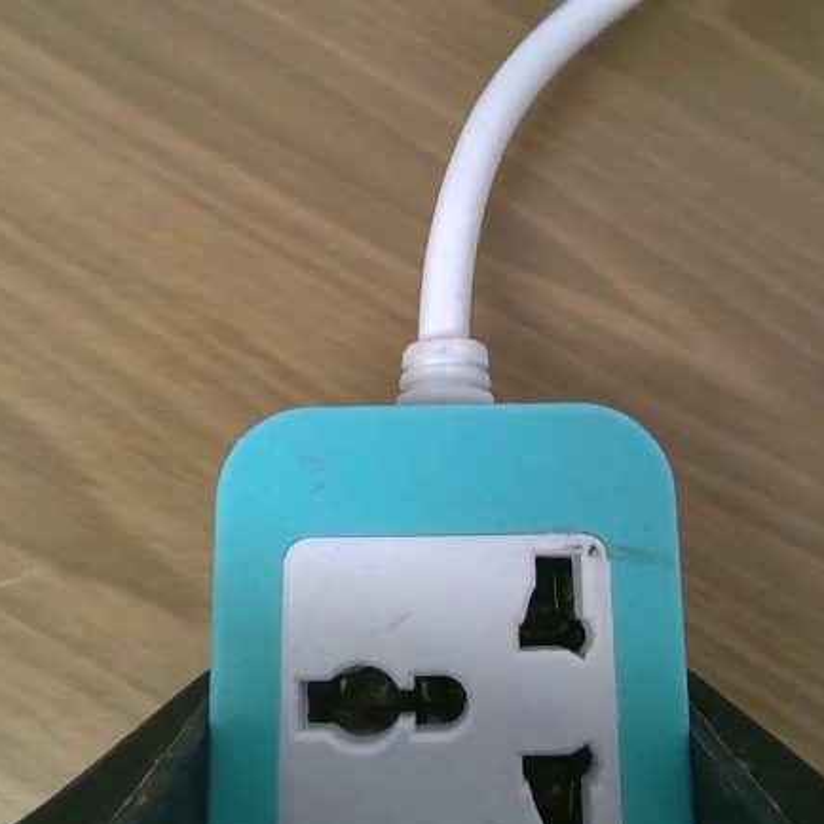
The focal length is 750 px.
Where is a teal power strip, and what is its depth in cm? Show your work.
Location: (449, 469)
Endpoints: (213, 657), (684, 657)
Span in pixels = 684 - 213 = 471 px
Actual span ~ 4.8 cm
Distance from the camera = focal length * actual span / span in pixels = 750 * 4.8 / 471 = 7.6 cm
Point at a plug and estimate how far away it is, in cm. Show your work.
Location: (449, 665)
Endpoints: (213, 657), (684, 657)
Span in pixels = 684 - 213 = 471 px
Actual span ~ 4.8 cm
Distance from the camera = focal length * actual span / span in pixels = 750 * 4.8 / 471 = 7.6 cm
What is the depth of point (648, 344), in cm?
12.3
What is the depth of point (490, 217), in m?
0.127
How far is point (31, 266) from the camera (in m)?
0.122
